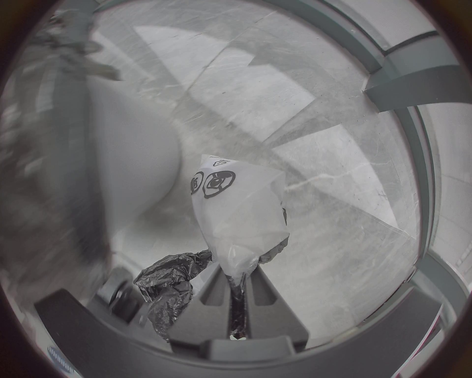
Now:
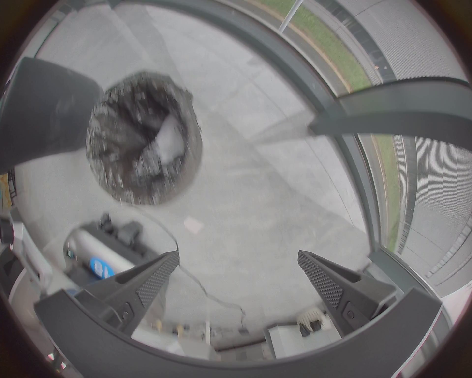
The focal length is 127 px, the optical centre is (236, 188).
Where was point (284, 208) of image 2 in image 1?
[342, 243]
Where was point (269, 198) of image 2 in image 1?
[322, 233]
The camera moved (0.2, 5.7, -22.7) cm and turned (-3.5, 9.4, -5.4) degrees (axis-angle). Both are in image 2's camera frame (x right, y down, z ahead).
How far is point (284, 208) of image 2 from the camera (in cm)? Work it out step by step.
Same point in image 1: (342, 243)
Lens distortion: too large to triangulate
Depth by eye: about 51.6 cm
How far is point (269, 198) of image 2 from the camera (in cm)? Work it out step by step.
Same point in image 1: (322, 233)
Lens distortion: too large to triangulate
Depth by eye: about 49.5 cm
